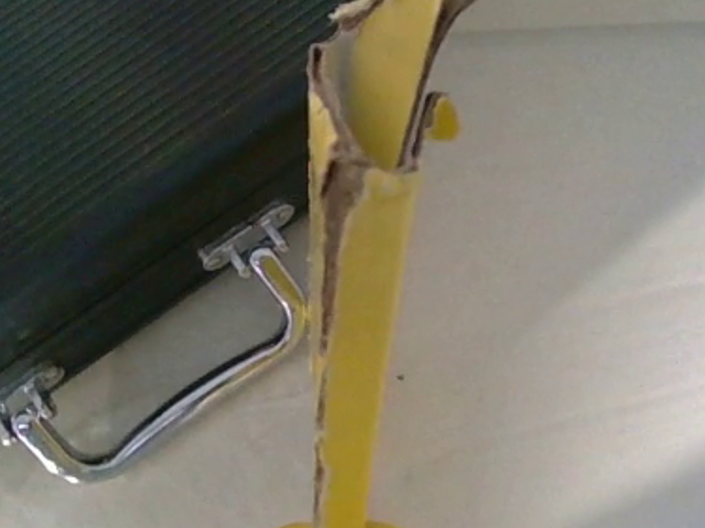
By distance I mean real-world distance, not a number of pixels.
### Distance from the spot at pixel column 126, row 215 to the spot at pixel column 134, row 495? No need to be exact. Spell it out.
ten centimetres

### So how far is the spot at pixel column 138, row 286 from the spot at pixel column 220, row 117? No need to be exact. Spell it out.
six centimetres

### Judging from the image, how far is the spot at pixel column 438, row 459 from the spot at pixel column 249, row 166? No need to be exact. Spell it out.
eleven centimetres

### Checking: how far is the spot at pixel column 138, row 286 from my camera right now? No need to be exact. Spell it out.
twenty-four centimetres

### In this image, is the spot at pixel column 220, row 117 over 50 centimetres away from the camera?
nope

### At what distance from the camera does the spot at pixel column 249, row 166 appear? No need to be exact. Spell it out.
twenty-two centimetres

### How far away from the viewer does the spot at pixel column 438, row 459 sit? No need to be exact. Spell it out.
twenty-three centimetres

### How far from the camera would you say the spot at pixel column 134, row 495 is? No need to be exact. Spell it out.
twenty-five centimetres

